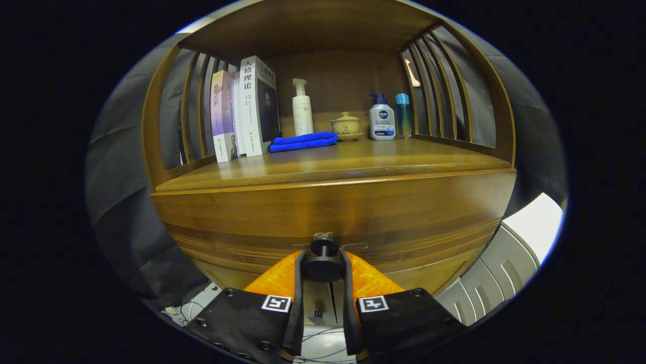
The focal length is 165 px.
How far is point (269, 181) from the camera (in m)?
0.139
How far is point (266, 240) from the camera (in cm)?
15.4
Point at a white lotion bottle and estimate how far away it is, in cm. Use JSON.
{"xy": [382, 119], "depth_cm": 34.4}
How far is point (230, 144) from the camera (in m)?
0.282
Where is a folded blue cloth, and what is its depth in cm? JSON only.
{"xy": [302, 140], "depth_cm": 30.2}
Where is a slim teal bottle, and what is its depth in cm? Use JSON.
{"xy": [402, 115], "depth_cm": 33.9}
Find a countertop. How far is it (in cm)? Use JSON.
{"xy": [333, 167], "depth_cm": 14.6}
